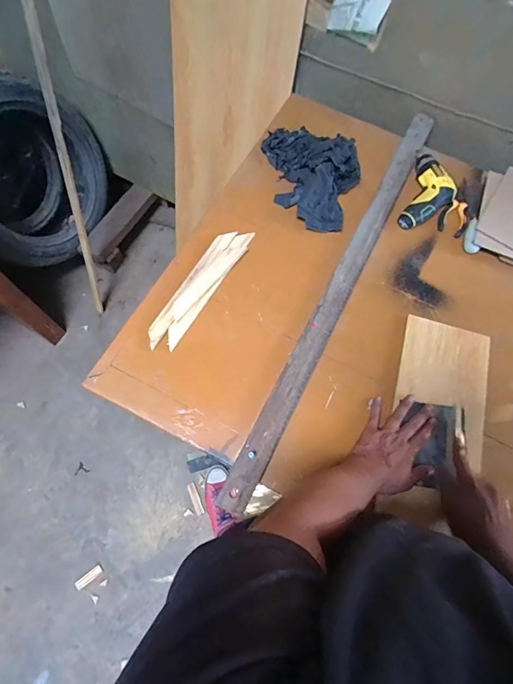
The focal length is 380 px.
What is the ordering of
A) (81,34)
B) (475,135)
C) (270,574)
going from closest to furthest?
1. (270,574)
2. (475,135)
3. (81,34)

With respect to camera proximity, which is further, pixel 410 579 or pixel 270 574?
pixel 410 579

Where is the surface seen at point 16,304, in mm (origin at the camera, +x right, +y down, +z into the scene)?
(-748, -118, 1170)

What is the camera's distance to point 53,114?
3.100 ft

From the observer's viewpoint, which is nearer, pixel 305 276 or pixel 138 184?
pixel 305 276

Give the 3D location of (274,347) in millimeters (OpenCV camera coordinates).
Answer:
(34, 11, 701)

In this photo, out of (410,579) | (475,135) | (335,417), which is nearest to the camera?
(410,579)

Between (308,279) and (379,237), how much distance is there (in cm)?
18.4

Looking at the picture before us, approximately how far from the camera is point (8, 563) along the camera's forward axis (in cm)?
121.4

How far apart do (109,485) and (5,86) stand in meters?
1.309

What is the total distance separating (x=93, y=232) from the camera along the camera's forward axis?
5.220 ft

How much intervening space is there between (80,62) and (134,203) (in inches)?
19.20

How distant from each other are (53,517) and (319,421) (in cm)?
109.9

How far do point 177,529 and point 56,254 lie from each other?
1085 millimetres

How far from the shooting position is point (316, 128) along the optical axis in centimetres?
88.4

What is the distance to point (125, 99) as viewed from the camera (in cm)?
128.2

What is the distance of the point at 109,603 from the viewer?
119.2cm

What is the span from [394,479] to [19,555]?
1281 millimetres

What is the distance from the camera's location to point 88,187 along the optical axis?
1.497 metres

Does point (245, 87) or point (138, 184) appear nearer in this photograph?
point (245, 87)

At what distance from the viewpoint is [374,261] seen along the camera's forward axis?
75.3 centimetres

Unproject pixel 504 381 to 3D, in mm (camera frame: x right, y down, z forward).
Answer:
(445, 71, 676)

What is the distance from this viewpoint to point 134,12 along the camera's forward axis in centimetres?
104.5
